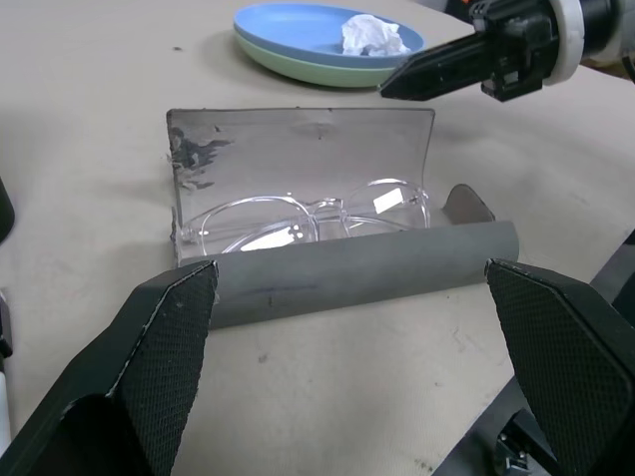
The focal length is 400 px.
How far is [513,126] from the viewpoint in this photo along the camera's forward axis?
13.75 inches

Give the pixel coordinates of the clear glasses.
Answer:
(310, 218)

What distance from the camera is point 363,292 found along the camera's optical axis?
0.549ft

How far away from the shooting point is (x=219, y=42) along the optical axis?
0.40m

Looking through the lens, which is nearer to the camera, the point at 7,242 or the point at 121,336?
the point at 121,336

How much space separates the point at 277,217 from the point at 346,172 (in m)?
0.06

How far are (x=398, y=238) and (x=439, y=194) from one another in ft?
0.33

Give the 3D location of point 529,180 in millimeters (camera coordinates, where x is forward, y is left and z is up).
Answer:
(283, -154, 42)

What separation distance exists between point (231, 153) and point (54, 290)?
102 millimetres

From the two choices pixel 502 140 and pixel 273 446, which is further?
pixel 502 140

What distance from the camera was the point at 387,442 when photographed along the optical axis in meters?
0.13

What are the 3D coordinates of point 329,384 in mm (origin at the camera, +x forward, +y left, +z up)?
(147, -5, -55)

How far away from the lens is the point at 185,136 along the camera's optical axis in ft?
0.63

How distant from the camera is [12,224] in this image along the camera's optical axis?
179 mm

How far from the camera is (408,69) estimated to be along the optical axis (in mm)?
246

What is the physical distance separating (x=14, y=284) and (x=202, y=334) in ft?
0.40

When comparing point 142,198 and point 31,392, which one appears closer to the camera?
point 31,392

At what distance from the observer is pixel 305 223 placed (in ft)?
0.67
